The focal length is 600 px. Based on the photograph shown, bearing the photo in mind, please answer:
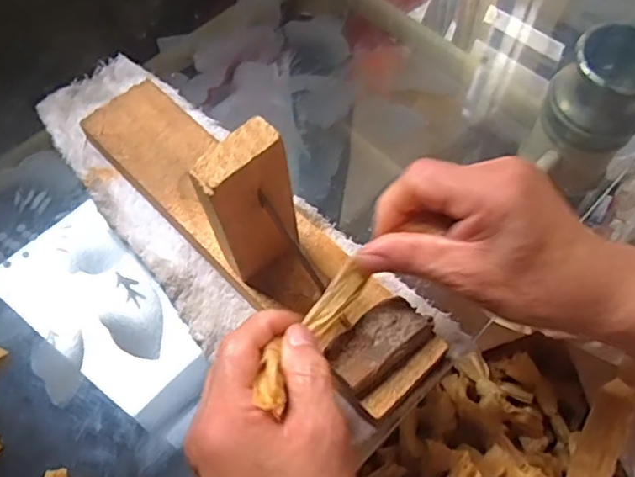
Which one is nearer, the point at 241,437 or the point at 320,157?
the point at 241,437

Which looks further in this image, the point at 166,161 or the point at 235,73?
the point at 235,73

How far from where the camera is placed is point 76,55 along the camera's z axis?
47.0cm

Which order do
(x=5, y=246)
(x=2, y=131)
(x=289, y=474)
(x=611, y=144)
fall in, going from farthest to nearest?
1. (x=611, y=144)
2. (x=2, y=131)
3. (x=5, y=246)
4. (x=289, y=474)

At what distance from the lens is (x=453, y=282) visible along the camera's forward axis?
0.291 metres

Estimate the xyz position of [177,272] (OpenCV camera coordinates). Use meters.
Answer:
(-0.086, 0.021, 0.367)

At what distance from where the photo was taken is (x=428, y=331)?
12.85 inches

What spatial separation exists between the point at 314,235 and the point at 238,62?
0.180 m

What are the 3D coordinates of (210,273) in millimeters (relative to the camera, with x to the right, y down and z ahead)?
(-66, 22, 372)

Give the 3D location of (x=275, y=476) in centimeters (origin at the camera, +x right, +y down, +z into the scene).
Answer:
(-1.7, 9.6, 24.0)

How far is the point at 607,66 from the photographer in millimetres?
497

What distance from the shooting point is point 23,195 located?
0.407m

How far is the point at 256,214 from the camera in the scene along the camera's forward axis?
301 millimetres

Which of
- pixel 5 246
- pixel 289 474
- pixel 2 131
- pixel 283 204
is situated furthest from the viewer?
pixel 2 131

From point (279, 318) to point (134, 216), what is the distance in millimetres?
151

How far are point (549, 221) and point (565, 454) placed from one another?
0.261 m

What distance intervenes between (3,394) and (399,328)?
22.8cm

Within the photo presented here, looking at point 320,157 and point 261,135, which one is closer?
point 261,135

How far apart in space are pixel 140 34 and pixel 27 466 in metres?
0.329

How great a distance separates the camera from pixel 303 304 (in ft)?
1.127

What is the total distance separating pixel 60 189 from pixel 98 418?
0.164 meters

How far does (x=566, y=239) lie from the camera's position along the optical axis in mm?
275

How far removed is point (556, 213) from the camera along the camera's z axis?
278 millimetres
